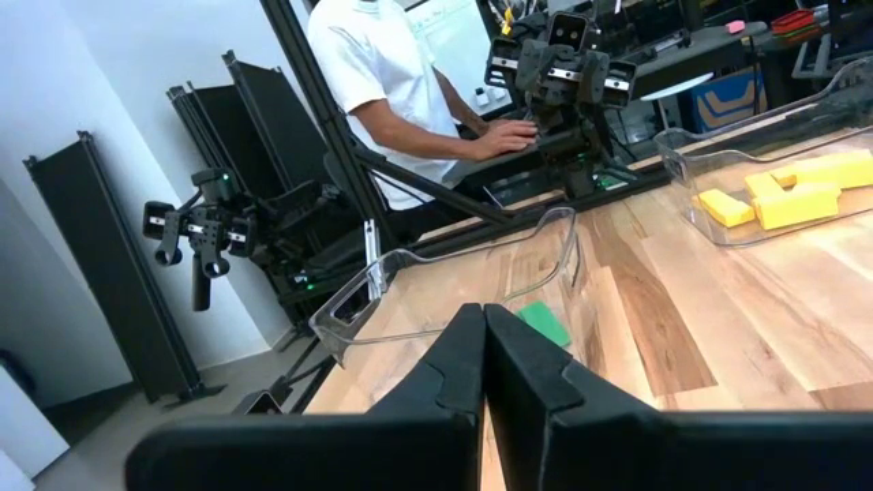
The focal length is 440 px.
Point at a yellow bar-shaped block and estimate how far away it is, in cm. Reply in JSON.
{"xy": [805, 205], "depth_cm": 44.8}
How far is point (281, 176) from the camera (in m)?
2.693
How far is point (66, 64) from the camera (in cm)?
237.9
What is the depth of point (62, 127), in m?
2.507
